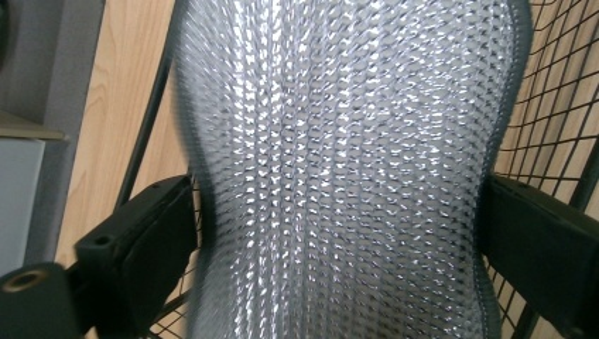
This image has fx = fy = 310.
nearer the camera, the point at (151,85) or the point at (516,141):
The point at (516,141)
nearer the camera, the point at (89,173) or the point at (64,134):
The point at (89,173)
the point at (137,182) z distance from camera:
10.5 inches
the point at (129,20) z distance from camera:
10.3 inches
